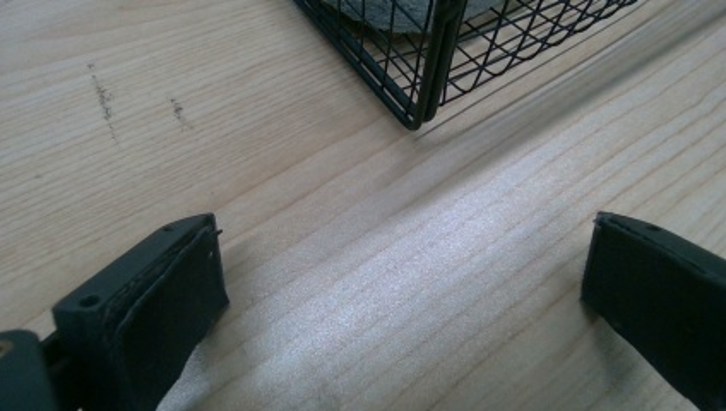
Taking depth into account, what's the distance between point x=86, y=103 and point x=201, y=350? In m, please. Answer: About 0.095m.
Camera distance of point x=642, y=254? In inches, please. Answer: It's about 2.8in away.
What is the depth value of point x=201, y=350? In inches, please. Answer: Its depth is about 3.6in.
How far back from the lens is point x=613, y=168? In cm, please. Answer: About 11.5cm.
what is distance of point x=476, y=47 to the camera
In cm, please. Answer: About 13.9cm.
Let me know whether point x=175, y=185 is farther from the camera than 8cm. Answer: yes
